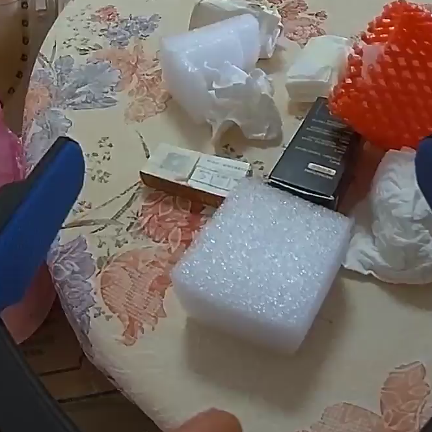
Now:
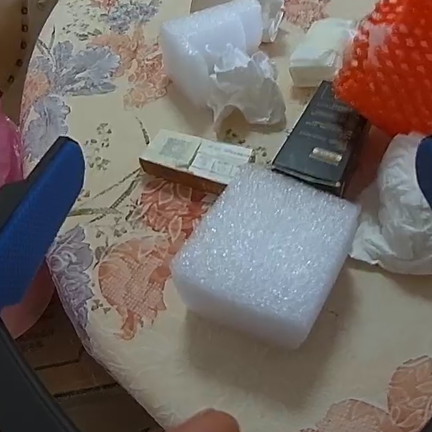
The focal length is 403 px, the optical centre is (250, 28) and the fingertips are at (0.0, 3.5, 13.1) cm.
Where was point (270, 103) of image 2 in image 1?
[267, 118]
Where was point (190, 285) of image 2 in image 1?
[190, 293]
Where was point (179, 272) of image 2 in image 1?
[179, 281]
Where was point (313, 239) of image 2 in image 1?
[307, 249]
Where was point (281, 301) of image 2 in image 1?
[276, 308]
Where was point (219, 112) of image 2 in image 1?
[218, 127]
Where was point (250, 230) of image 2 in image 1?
[247, 241]
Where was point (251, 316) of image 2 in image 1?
[248, 322]
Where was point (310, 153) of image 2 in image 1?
[306, 168]
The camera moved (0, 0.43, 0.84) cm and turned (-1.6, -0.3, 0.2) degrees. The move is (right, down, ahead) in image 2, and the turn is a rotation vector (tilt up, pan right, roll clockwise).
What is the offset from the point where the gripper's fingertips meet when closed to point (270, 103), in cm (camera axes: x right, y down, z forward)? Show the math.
In image 1: (267, 118)
Lens distortion: small
With the camera's turn undone = (267, 118) rotated by (1.6, 0.3, -0.2) degrees = (269, 106)
Disparity in y = 106 - 103 = 3 px, too small to triangulate
Depth by eye ≈ 28.1 cm
Right of the camera = (x - centre x) · depth / focal length = (270 - 250) · 28.1 / 403 = 1.4 cm
Down from the camera = (y - centre y) · depth / focal length = (103 - 28) · 28.1 / 403 = 5.2 cm
Offset = (right, down, depth) - fingertips = (1.4, 5.2, 28.1) - (0.0, 3.5, 13.1) = (1.4, 1.7, 15.0) cm
Between the fingers? no
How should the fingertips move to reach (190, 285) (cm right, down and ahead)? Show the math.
In image 1: (190, 293)
Lens distortion: too large to triangulate
Depth by eye ≈ 13.4 cm
Right of the camera ≈ -2.3 cm
Down from the camera ≈ 10.2 cm
Offset = (right, down, depth) - fingertips = (-2.3, 10.2, 13.4) - (0.0, 3.5, 13.1) = (-2.3, 6.7, 0.3) cm
Between the fingers? no
